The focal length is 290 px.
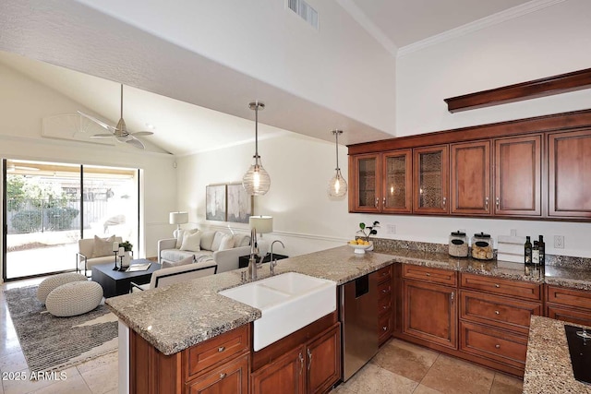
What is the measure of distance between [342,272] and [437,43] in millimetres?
2783

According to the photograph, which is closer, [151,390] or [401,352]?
[151,390]

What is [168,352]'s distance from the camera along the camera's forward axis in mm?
1275

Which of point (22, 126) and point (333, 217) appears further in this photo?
point (22, 126)

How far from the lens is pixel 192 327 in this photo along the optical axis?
4.80ft

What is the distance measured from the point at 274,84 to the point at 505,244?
2.77m

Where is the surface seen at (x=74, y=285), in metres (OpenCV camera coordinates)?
(-3.10, 1.24, 4.02)

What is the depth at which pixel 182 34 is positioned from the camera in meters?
1.42

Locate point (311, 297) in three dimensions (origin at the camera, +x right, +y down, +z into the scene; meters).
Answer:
(0.12, 0.72, 2.04)

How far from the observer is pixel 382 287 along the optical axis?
9.84 ft

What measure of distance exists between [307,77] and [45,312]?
4830 millimetres

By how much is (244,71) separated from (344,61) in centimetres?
123

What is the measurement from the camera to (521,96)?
2.67 meters

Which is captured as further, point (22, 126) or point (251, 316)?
point (22, 126)

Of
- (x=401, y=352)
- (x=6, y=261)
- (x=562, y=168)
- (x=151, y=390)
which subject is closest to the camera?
(x=151, y=390)

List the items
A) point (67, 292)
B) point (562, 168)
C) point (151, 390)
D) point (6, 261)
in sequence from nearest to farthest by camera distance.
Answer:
point (151, 390) < point (562, 168) < point (67, 292) < point (6, 261)

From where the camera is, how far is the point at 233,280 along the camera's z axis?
7.70 ft

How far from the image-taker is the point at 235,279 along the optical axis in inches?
93.4

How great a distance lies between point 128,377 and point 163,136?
659cm

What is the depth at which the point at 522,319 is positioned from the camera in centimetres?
246

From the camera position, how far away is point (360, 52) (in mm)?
2785

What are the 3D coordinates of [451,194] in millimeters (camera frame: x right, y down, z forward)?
(1668, -30, 3070)

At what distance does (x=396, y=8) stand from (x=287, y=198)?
11.5 feet
